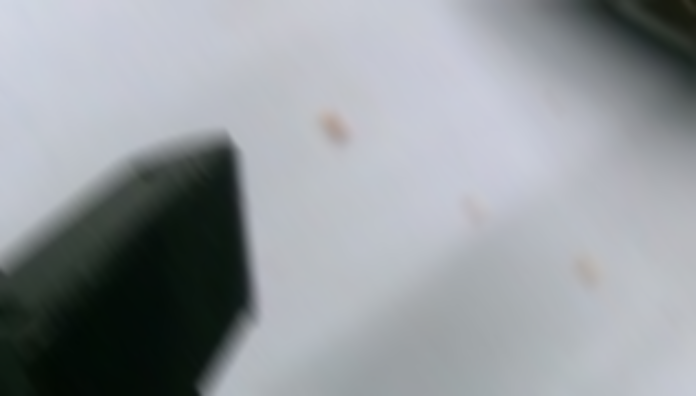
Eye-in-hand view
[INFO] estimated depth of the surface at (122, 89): 168 millimetres
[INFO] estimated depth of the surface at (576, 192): 149 millimetres
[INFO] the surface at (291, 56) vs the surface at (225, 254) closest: the surface at (225, 254)
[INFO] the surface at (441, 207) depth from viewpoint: 151 millimetres
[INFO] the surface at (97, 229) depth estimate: 78 millimetres
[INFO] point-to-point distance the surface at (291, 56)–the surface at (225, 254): 82 millimetres
